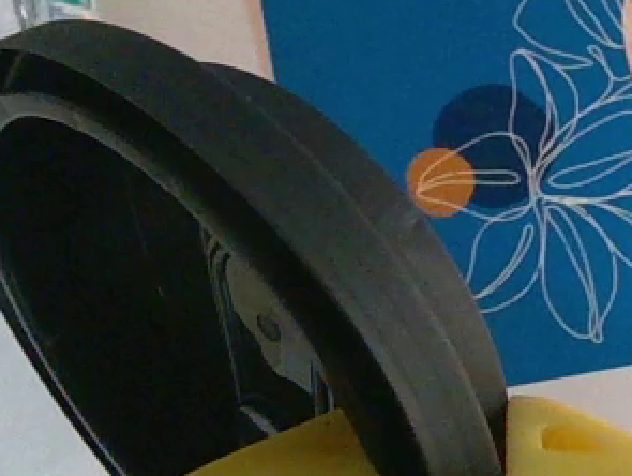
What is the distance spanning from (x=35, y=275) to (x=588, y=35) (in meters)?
0.67

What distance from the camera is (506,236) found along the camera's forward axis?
0.74 metres

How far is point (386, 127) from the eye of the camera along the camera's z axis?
75.8 centimetres

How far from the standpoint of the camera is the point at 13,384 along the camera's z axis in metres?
0.57

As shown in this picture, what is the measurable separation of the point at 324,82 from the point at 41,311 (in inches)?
25.67

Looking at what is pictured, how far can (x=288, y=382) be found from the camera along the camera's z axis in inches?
4.98

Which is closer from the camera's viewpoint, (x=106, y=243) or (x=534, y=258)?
(x=106, y=243)

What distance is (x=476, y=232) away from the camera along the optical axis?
746 mm

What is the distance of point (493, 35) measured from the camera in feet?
2.40

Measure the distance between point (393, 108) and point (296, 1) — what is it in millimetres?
135

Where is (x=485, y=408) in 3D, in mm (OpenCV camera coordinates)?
(17, 17, 83)

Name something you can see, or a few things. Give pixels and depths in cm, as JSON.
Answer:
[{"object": "black lid", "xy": [273, 174], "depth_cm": 7.3}]

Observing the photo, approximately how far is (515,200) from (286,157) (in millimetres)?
686

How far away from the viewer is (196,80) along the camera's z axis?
3.05 inches

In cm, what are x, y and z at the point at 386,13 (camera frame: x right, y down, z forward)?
(6.4, -20.4, 75.1)

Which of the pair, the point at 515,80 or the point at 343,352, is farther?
the point at 515,80

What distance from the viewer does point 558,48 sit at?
717mm
